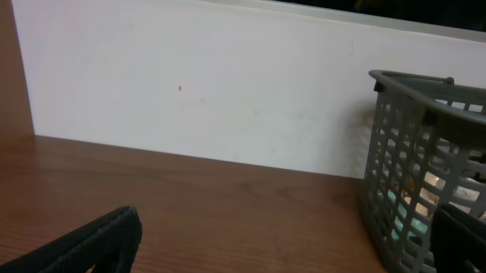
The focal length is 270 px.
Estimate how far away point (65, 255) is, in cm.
5.7
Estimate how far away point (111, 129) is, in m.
0.664
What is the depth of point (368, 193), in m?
0.511
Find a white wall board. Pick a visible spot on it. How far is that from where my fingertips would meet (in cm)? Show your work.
Where the fingertips would meet: at (266, 221), depth ~ 9.5 cm
White wall board: at (270, 108), depth ~ 63.2 cm
Ahead = object depth - fingertip depth = 63.2 - 9.5 = 53.7 cm
Right of the fingertips ~ 0.4 cm
Down from the fingertips ~ -7.3 cm
Straight-line distance = sqrt(ahead**2 + right**2 + down**2) = sqrt(53.7**2 + 0.4**2 + (-7.3)**2) = 54.2 cm
